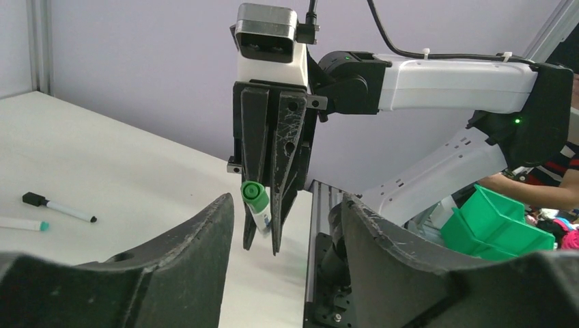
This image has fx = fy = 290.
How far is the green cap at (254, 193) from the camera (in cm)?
15.1
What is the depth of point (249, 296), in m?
0.43
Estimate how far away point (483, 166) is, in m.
0.38
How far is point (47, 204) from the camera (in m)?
0.43
